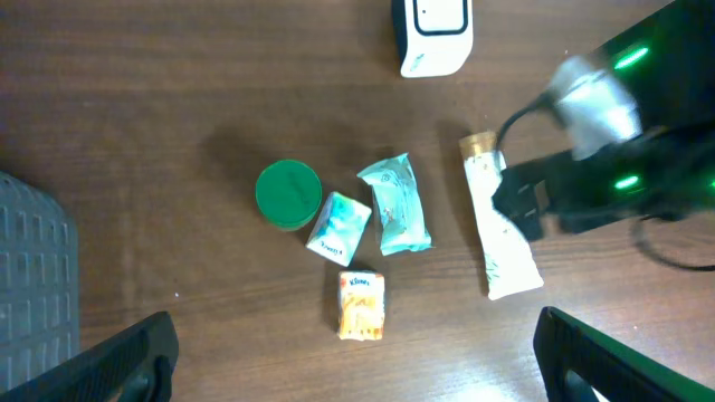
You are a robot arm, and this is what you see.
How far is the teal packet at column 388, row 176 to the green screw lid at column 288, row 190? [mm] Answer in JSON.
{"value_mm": 121}
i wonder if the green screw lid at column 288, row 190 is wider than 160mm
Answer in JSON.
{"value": false}
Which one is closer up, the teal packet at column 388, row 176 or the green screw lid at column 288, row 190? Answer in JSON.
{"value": "green screw lid"}
